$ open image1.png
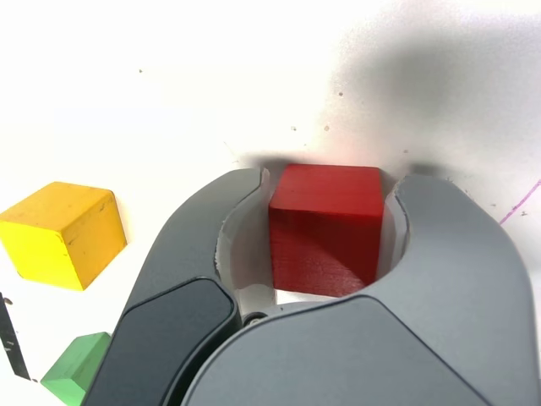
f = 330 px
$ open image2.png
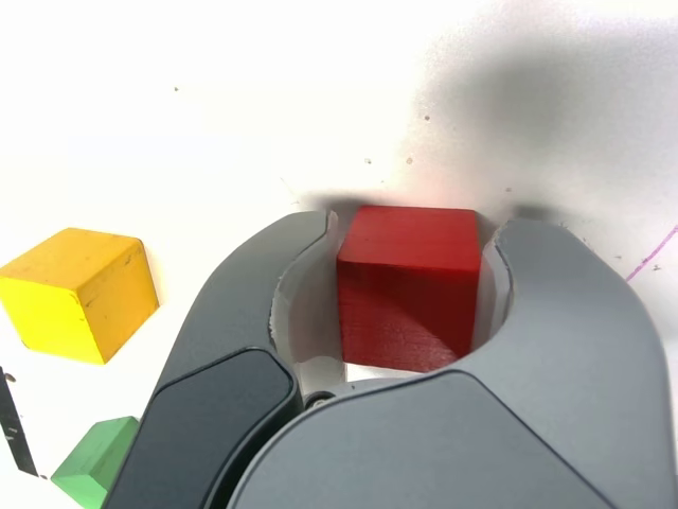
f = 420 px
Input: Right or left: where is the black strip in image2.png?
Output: left
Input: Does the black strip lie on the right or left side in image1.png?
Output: left
